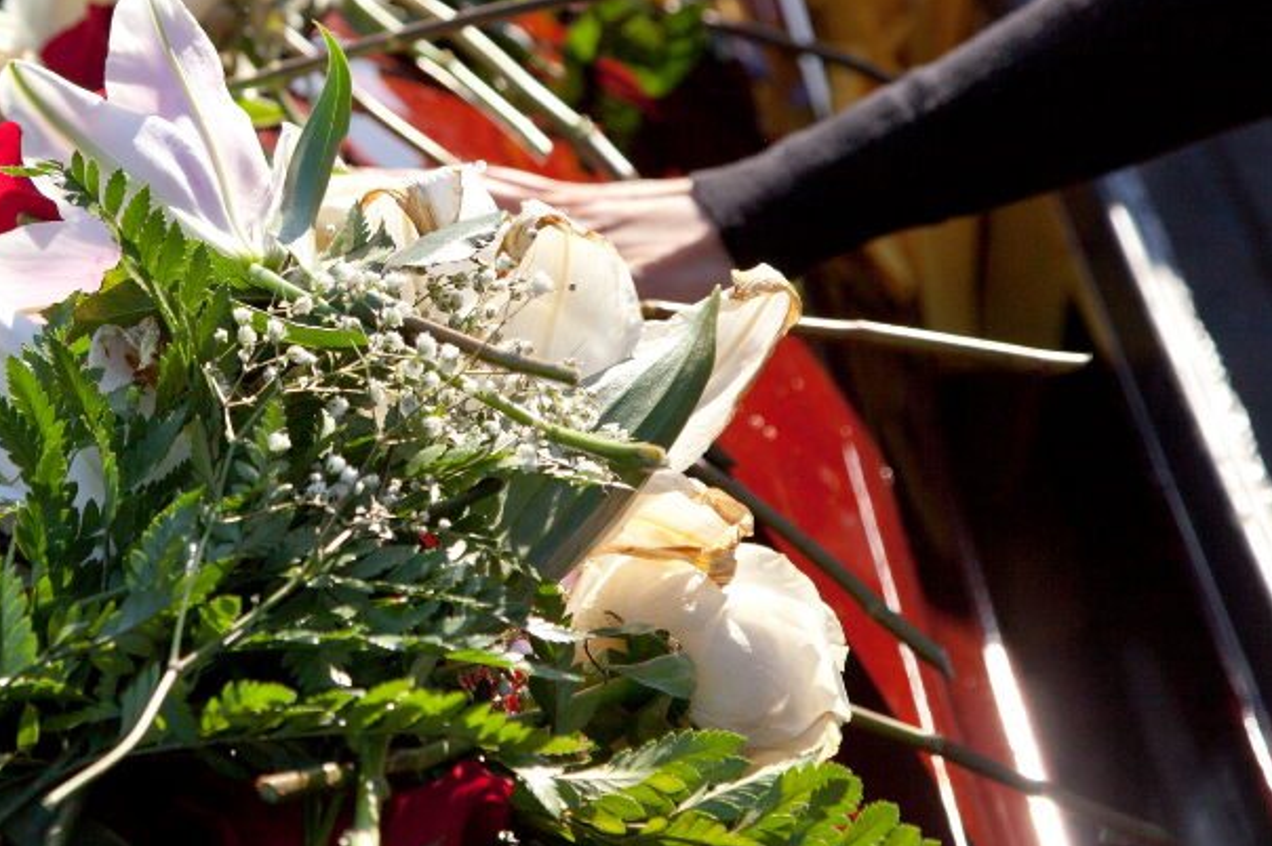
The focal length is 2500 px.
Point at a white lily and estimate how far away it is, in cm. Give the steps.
Pixel: (159, 125)
Opposite edges: (11, 62), (274, 209)
Size in pixels = sqrt((274 - 11)^2 + (209 - 62)^2) = 301 px
True size: about 6.8 cm
Depth = focal length * true size / size in pixels = 2500 * 6.8 / 301 = 56.5 cm
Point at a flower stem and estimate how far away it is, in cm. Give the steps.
Pixel: (828, 565)
Opposite edges: (700, 461), (955, 672)
Size in pixels = sqrt((955 - 700)^2 + (672 - 461)^2) = 331 px
True size: about 8.4 cm
Depth = focal length * true size / size in pixels = 2500 * 8.4 / 331 = 63.4 cm
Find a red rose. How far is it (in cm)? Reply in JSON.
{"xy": [403, 836], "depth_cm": 51.1}
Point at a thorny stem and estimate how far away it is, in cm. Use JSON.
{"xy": [506, 11], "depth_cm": 70.0}
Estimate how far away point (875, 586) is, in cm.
72.1
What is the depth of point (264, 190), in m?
0.564
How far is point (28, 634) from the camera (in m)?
0.509
